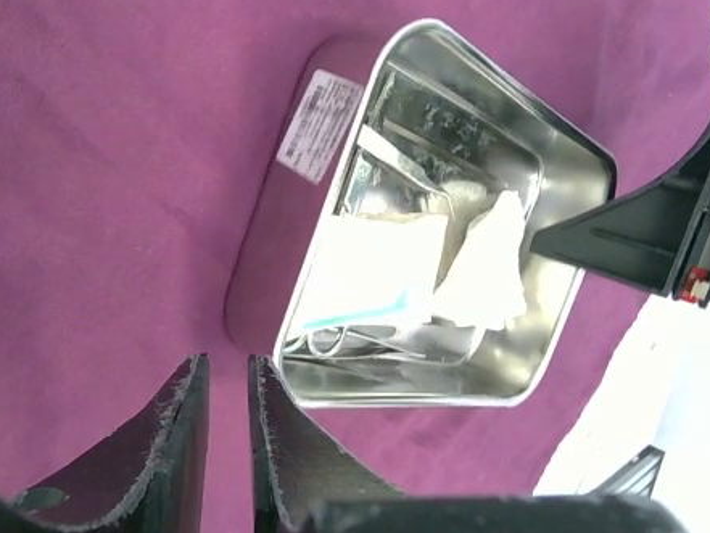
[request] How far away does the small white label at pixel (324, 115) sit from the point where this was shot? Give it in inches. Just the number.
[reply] 9.4
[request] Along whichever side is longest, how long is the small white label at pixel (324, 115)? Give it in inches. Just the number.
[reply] 1.5
